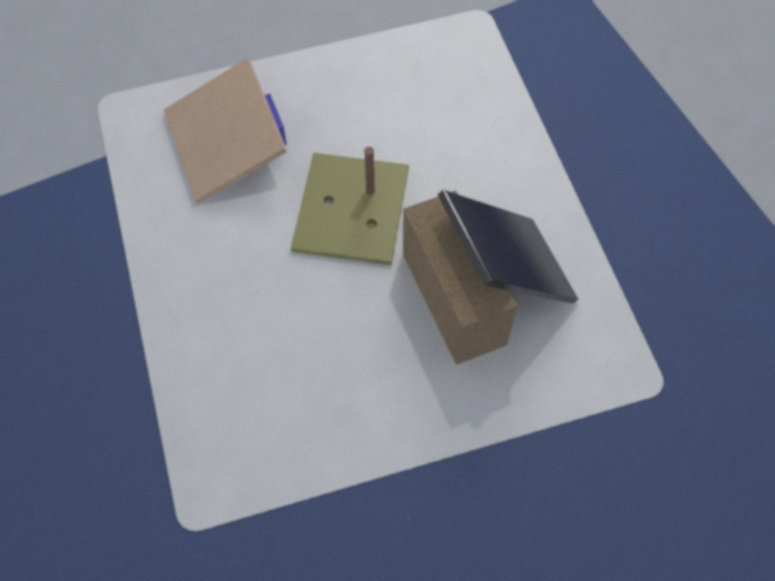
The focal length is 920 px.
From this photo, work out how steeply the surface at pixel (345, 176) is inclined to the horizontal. Around 0°.
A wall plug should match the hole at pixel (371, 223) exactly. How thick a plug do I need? Around 0.011 m.
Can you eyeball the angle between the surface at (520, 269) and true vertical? Around 43°.
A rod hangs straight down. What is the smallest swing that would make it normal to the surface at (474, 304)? Around 0°.
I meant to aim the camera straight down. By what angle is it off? Around 28°.
